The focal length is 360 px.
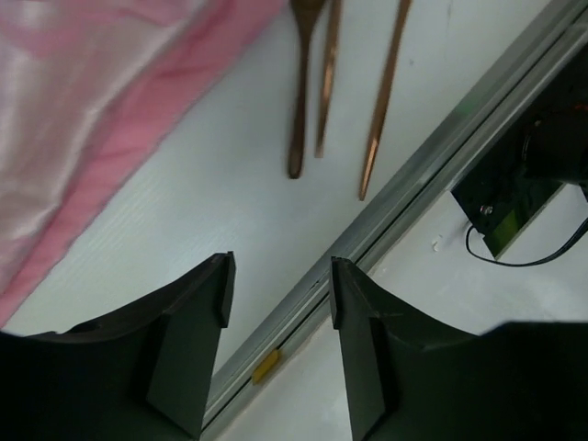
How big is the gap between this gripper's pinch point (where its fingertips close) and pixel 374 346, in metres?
0.079

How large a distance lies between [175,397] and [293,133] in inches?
8.20

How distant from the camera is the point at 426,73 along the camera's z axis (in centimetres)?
28.7

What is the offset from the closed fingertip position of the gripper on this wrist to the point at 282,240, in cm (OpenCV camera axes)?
(-0.3, -0.3, 14.5)

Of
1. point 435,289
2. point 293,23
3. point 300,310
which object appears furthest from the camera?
point 435,289

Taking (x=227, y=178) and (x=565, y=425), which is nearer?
(x=565, y=425)

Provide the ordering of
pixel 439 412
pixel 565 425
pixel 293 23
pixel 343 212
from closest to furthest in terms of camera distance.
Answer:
pixel 565 425 < pixel 439 412 < pixel 293 23 < pixel 343 212

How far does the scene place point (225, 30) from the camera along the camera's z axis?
0.216 metres

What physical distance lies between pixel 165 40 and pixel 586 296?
0.588 metres

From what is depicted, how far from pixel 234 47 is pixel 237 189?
0.095m

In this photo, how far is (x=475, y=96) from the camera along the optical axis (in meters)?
0.313

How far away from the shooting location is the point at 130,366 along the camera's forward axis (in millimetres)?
66

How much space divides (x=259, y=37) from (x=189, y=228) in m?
0.138

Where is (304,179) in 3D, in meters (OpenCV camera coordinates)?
(0.008, -0.034, 0.281)

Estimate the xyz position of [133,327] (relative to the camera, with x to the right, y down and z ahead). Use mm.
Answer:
(-33, 22, 75)

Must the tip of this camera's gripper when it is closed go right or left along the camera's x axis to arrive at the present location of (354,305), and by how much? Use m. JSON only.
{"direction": "right", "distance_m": 0.023}

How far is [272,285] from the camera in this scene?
306mm

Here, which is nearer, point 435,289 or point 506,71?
point 506,71

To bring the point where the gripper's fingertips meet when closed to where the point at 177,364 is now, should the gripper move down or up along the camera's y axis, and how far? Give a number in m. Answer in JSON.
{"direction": "down", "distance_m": 0.019}

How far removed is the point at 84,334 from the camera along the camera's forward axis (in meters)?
0.068

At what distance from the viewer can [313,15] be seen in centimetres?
23.7

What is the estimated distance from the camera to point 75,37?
7.46 inches

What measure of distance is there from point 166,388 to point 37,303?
0.699 ft

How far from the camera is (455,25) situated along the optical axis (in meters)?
0.280

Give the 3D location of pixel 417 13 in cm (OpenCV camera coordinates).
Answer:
(9.2, -15.7, 26.6)

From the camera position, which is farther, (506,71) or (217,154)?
(506,71)

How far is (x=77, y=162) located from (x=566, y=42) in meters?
0.407
